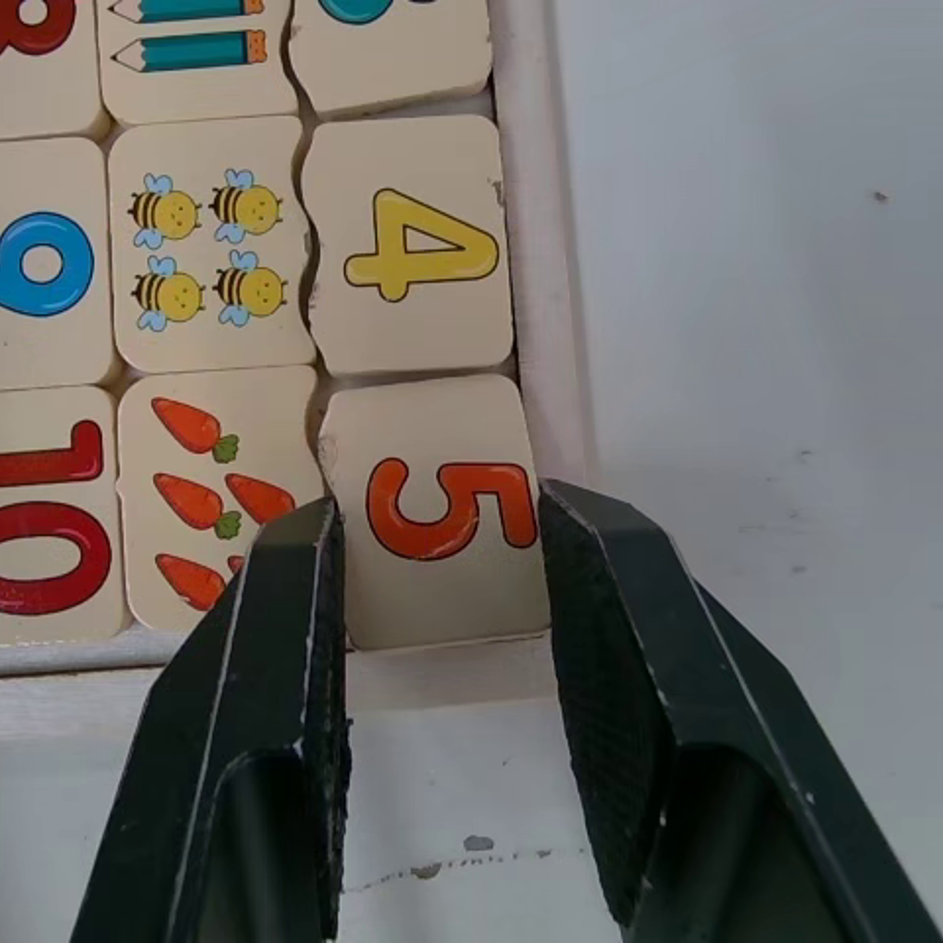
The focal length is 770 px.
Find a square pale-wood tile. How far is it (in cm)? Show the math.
Location: (18, 466)
Edges: (12, 393), (28, 642)
Apparent size = sqrt((28 - 12)^2 + (642 - 393)^2) = 250 px
Real size ≈ 3.5 cm
Distance = focal length * real size / apparent size = 770 * 3.5 / 250 = 10.8 cm
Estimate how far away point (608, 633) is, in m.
0.073
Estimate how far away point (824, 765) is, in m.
0.058
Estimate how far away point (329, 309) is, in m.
0.106
